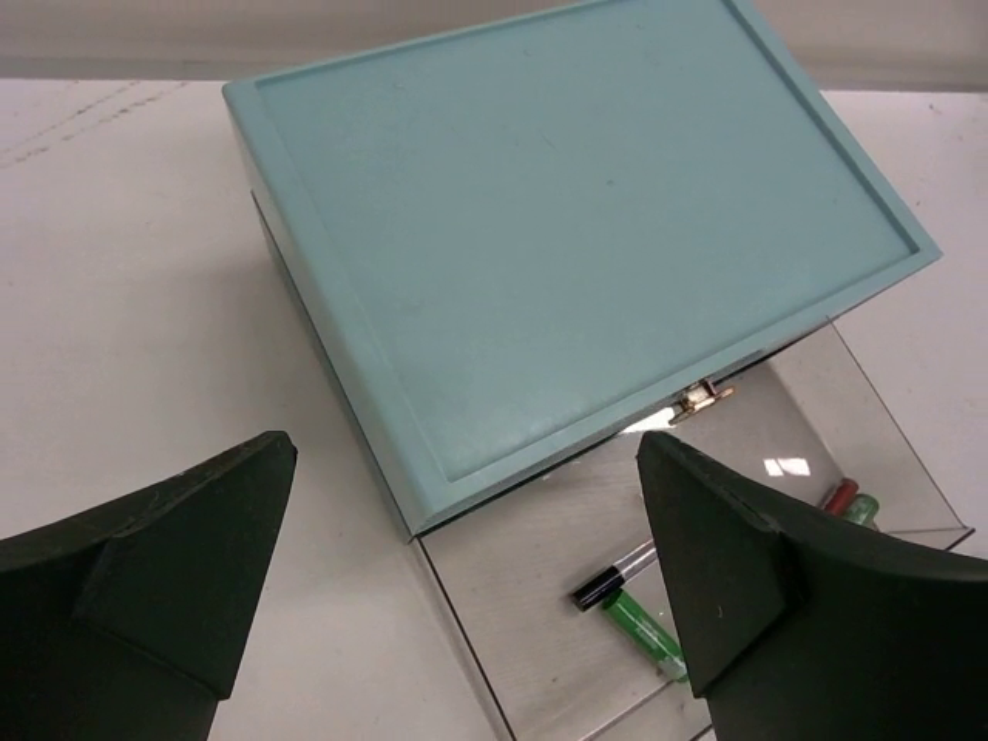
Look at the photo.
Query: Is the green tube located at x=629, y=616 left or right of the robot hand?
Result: right
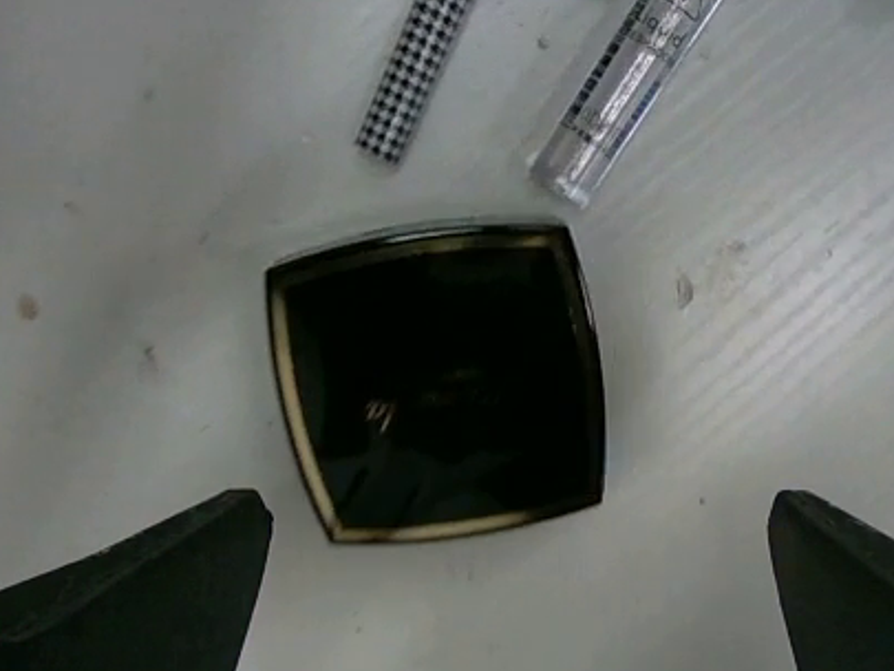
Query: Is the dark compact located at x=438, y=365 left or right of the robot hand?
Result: left
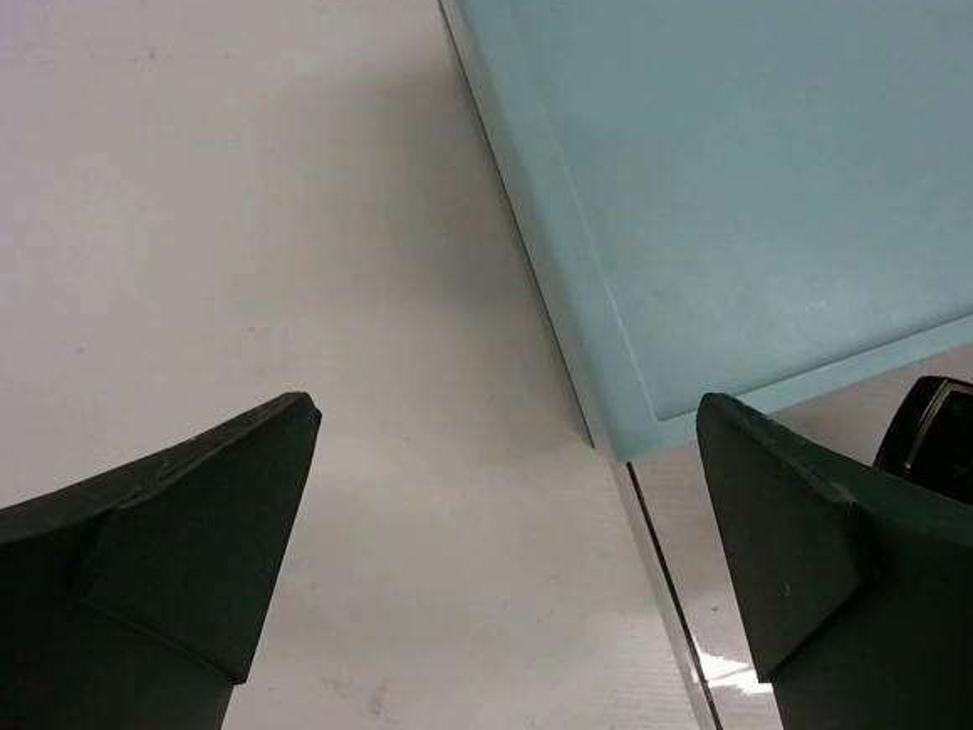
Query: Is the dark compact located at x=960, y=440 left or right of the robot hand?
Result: right
